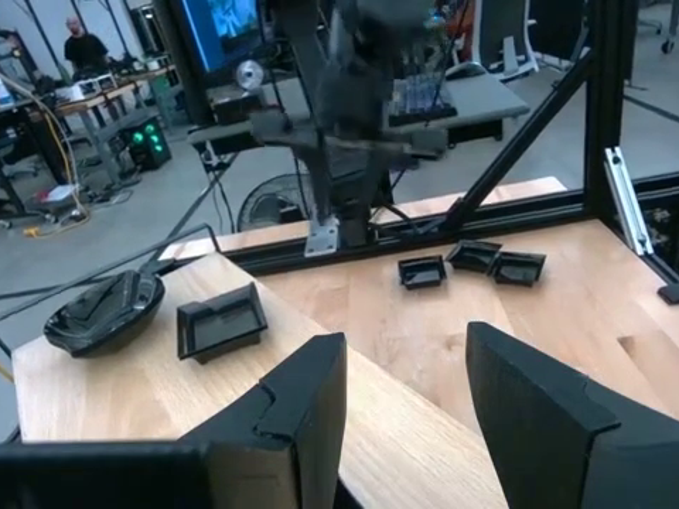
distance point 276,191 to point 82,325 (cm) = 129.4
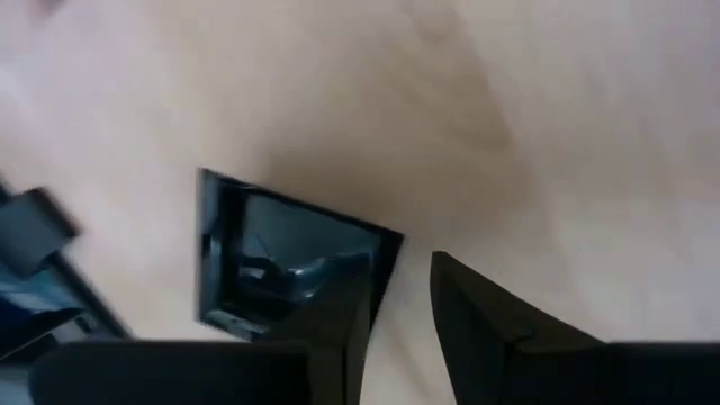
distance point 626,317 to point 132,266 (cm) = 18.0
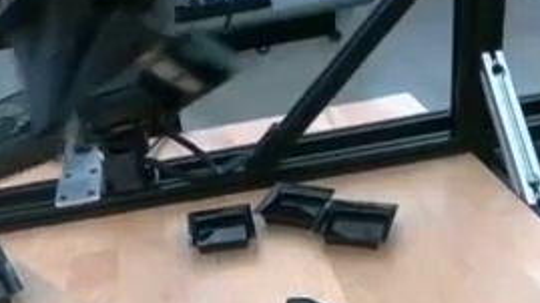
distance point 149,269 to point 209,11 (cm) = 58.2
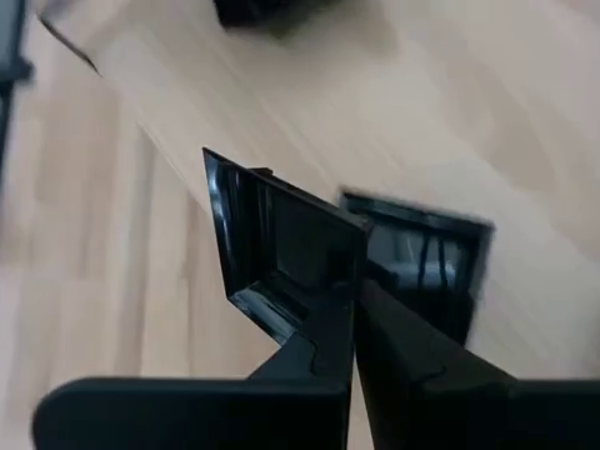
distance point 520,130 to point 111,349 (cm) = 36.0
